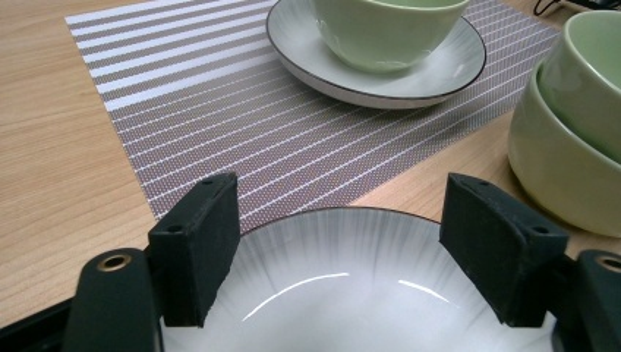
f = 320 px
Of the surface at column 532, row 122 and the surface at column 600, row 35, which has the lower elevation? surface at column 532, row 122
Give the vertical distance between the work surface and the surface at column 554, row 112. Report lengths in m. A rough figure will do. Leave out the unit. 0.06
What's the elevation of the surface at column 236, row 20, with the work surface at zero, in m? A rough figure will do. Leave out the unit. 0.00
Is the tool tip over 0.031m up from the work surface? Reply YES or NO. YES
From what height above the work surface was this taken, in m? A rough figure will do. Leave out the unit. 0.16
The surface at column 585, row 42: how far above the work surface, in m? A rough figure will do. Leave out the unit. 0.07
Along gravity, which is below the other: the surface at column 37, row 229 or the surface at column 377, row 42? surface at column 37, row 229
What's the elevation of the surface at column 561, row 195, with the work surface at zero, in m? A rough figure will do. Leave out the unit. 0.03
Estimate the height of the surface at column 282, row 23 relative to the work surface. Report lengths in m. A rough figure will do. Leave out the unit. 0.02
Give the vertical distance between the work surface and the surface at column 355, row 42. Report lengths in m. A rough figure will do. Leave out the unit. 0.04
